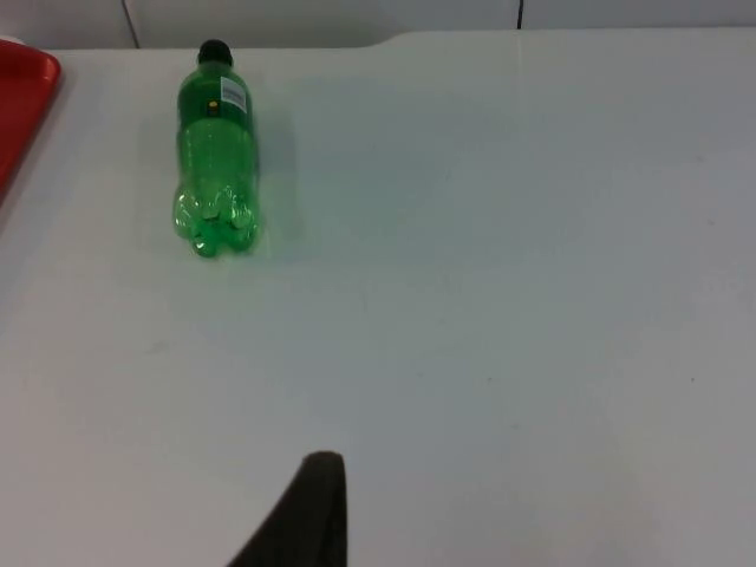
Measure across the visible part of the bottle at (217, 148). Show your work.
Real size ≈ 6.1 cm
Endpoints: (177, 148), (256, 148)
Size in the image = 256 - 177 = 79 px
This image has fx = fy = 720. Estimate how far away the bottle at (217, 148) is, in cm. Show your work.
Distance from the camera = focal length × real size / size in the image = 720 × 6.1 / 79 = 55.6 cm
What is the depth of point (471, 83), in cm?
68.1
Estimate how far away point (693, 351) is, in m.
0.48
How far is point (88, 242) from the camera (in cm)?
56.3
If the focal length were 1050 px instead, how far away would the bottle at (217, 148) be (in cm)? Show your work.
Distance from the camera = focal length × real size / size in the image = 1050 × 6.1 / 79 = 81.1 cm
